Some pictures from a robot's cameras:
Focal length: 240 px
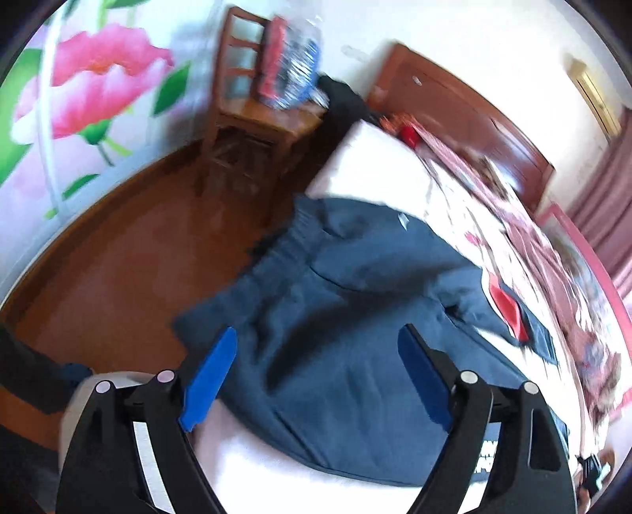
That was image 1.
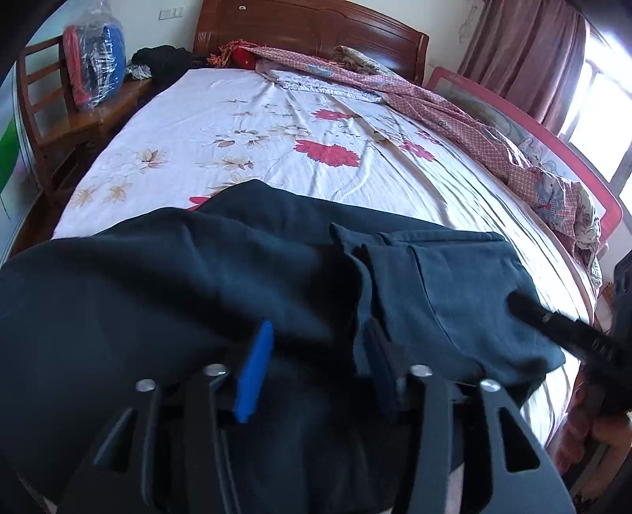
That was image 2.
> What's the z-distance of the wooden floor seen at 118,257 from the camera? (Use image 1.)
67 cm
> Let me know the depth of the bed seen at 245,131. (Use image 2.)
33 cm
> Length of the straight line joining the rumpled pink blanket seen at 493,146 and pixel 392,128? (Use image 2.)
41 cm
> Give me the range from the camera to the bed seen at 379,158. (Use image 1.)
73 cm
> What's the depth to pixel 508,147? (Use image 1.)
132 cm
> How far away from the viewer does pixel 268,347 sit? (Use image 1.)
18 cm
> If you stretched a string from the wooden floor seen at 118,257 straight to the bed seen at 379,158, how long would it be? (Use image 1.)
99 cm
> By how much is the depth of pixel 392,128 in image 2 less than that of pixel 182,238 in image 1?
27 cm
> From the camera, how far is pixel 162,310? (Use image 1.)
64 cm
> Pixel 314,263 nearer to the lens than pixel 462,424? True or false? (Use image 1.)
False
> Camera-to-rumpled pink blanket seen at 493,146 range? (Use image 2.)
60 cm
